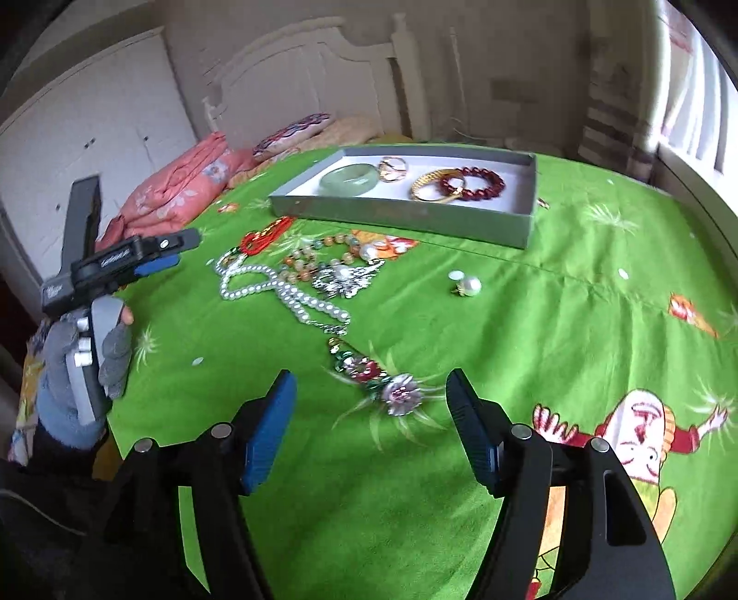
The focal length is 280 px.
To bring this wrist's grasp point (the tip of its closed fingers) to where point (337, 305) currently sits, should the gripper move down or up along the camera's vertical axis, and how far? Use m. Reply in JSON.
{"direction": "up", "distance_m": 0.036}

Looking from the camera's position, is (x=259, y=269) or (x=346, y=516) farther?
(x=259, y=269)

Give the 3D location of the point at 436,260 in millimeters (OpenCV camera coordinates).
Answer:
(50, -35, 215)

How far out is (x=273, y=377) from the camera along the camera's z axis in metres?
0.17

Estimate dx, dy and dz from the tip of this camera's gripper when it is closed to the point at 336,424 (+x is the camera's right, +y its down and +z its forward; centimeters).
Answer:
(-1.9, 2.7, 1.1)

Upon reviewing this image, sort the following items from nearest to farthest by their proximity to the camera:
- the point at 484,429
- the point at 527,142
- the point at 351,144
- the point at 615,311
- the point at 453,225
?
1. the point at 484,429
2. the point at 615,311
3. the point at 453,225
4. the point at 527,142
5. the point at 351,144

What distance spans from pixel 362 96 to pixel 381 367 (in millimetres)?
1235

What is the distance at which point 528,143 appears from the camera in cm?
77.9

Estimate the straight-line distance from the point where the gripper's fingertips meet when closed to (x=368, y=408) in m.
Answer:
0.02

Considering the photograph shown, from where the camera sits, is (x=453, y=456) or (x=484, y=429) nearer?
(x=484, y=429)

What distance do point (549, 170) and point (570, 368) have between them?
12.37 inches

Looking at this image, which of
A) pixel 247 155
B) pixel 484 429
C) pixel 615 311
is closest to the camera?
pixel 484 429

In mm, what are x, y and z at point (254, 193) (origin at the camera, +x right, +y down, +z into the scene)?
(-203, -193, 436)

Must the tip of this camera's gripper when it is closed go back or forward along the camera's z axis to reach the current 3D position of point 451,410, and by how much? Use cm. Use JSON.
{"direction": "back", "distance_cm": 2.3}

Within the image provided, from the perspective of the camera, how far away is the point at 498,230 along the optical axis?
202 millimetres

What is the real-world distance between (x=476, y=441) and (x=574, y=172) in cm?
40.6

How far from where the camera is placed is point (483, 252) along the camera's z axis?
20.8cm

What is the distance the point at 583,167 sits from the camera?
303mm

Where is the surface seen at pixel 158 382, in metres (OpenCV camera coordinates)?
(-0.182, 0.066, 0.186)

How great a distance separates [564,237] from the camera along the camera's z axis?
0.20m

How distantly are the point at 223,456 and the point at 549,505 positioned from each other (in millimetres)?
133

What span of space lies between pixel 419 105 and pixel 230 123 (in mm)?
1306

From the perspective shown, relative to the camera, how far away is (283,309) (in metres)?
0.21

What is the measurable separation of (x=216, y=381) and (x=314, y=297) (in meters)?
0.10

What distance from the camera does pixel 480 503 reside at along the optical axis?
0.10m

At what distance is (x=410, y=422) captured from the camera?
0.13m
